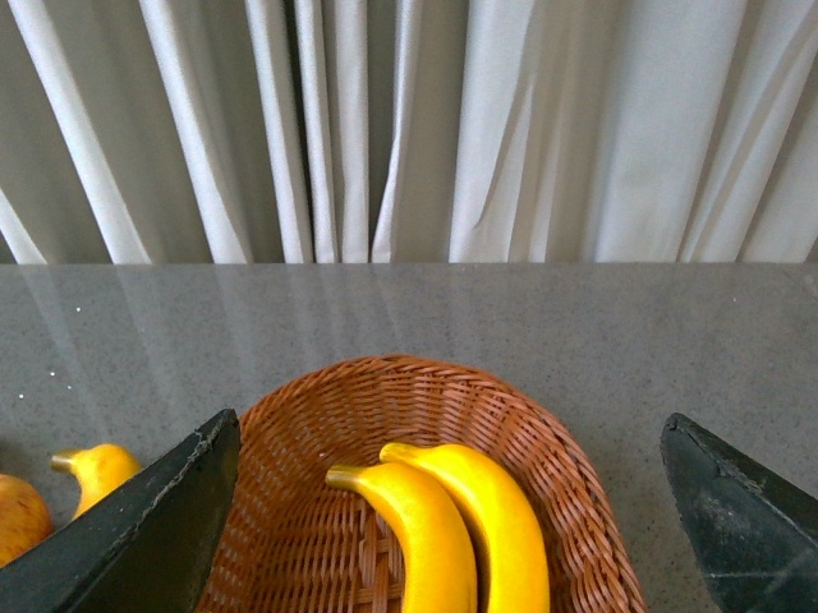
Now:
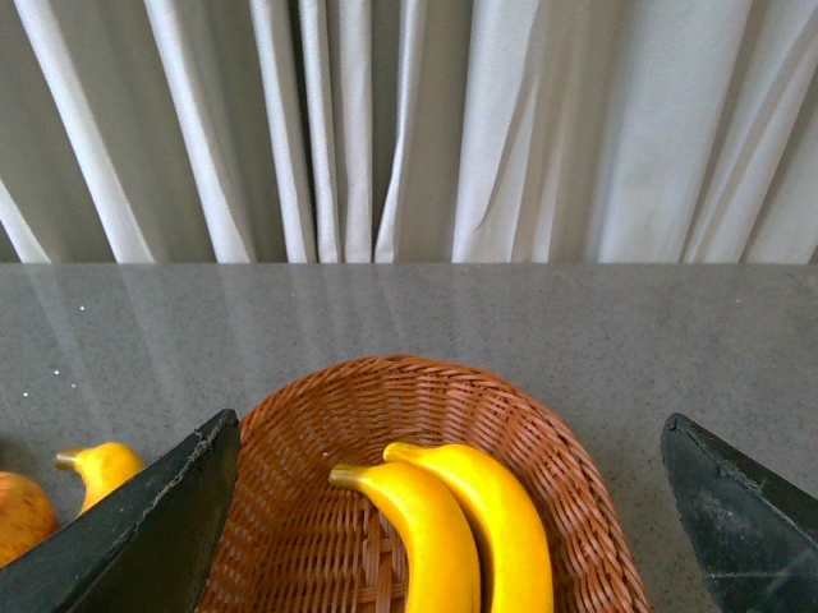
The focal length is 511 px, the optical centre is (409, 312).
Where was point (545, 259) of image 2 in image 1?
[542, 259]
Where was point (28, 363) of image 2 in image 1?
[24, 364]
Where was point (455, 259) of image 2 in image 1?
[452, 259]
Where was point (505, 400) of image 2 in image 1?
[502, 400]
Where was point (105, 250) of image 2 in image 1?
[101, 252]
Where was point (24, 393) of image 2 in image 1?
[20, 395]
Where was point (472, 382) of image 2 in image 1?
[468, 382]
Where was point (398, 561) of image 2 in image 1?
[394, 561]
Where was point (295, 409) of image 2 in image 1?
[291, 409]
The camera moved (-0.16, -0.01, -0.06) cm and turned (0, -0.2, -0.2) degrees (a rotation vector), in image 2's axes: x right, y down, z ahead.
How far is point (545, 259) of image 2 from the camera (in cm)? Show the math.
Match in image 1: (542, 259)
Lens distortion: small
With the camera's turn undone = (542, 259) rotated by (0, 0.2, 0.2) degrees = (544, 259)
Shift in x = 544 - 545 = -1 px, too small to triangulate
Depth by eye: about 65.3 cm
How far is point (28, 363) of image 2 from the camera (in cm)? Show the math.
Match in image 1: (24, 364)
Lens distortion: small
With the camera's turn undone = (24, 364) rotated by (0, 0.2, 0.2) degrees = (27, 363)
Shift in x = 27 - 28 = -1 px, too small to triangulate
Depth by eye: about 50.2 cm
